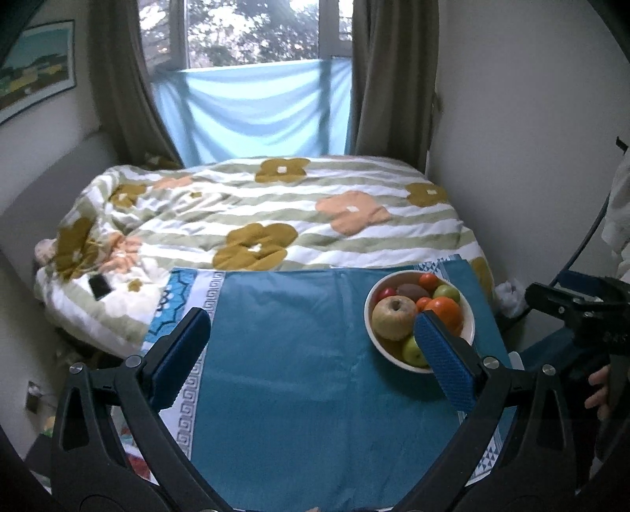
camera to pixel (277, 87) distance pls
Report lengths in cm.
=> 129.3 centimetres, roughly.
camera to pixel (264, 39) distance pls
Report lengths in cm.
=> 107.8 centimetres, roughly.
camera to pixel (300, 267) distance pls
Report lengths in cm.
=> 72.4 centimetres, roughly.
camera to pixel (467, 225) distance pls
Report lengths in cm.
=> 106.8 centimetres, roughly.
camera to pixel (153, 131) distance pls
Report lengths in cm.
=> 124.7 centimetres, roughly.
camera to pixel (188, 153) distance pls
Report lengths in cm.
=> 148.4 centimetres, roughly.
